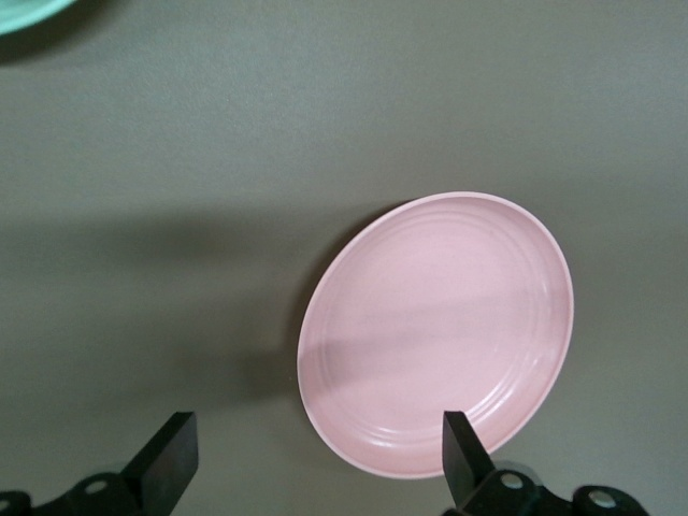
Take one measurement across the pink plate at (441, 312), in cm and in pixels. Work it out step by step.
Physical size: about 19.4 cm
Edges: (327, 443), (543, 226)
Size in the image = sqrt((543 - 327)^2 + (443 - 226)^2) = 306 px
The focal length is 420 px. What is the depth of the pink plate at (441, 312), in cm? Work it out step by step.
Depth = focal length * physical size / size in the image = 420 * 19.4 / 306 = 26.6 cm
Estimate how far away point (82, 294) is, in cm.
21.9
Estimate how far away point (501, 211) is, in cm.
26.1
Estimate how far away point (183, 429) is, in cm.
13.7
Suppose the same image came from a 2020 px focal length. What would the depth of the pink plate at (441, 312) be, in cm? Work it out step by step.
Depth = focal length * physical size / size in the image = 2020 * 19.4 / 306 = 128.1 cm
